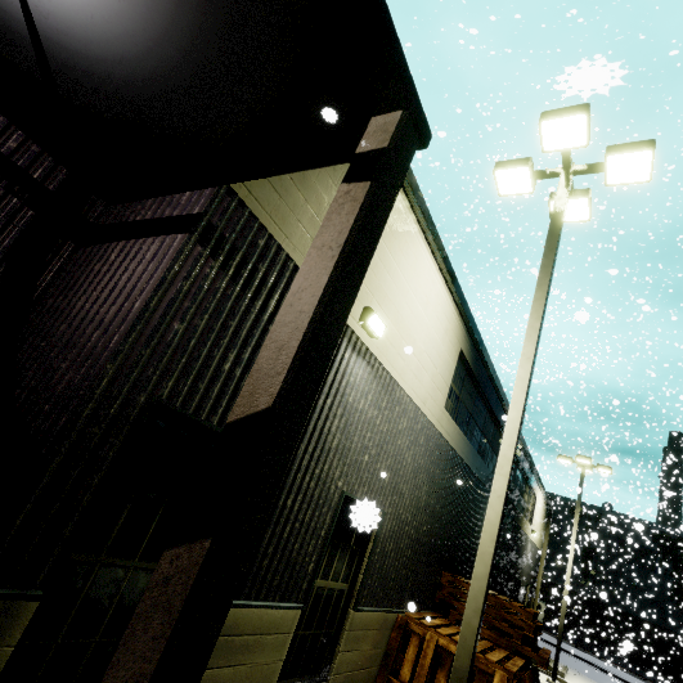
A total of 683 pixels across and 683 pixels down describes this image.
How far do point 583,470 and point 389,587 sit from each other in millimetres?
18928

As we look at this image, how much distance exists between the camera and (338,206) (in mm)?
2158

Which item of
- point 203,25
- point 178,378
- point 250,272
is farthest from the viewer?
point 250,272

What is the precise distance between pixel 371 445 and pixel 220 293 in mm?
3799

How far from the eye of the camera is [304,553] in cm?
537

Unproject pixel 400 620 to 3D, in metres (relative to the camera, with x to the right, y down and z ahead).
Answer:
(1.09, 5.22, 7.96)

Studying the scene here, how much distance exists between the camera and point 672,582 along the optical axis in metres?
50.5

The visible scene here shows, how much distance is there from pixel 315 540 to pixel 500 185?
7.22 metres

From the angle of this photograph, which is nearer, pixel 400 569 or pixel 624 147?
pixel 624 147

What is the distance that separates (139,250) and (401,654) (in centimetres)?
845

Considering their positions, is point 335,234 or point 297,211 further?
point 297,211

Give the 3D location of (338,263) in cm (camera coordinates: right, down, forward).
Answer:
(-2, -38, 196)

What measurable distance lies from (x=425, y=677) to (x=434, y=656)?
38cm

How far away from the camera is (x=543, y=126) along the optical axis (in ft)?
22.5

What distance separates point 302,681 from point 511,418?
4690mm

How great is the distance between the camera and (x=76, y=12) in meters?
2.47

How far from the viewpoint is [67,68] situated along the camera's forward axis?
2941 millimetres

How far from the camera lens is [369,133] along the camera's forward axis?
237cm

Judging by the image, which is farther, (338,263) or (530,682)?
(530,682)

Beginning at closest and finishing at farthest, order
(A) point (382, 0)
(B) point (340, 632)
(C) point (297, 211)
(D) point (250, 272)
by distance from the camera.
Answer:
(A) point (382, 0)
(D) point (250, 272)
(C) point (297, 211)
(B) point (340, 632)

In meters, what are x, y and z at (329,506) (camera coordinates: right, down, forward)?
(-0.17, 2.26, 5.75)

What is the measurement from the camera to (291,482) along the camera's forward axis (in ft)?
16.4

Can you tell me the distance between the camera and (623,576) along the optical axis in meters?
52.5
